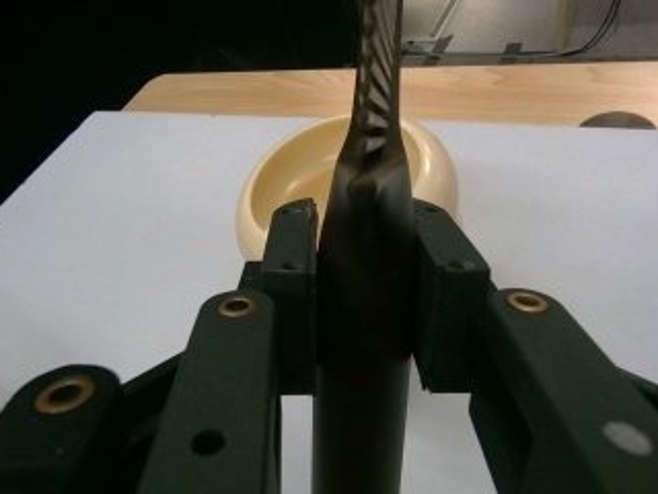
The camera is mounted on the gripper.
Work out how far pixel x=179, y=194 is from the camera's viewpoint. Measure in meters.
About 0.391 m

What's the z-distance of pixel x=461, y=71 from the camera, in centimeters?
About 41.1 cm

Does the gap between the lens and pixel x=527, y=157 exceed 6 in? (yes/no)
Yes

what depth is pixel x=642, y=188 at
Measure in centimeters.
About 26.0 cm

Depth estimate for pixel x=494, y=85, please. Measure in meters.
About 0.386 m

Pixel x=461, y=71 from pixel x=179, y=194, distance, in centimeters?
About 27.9 cm

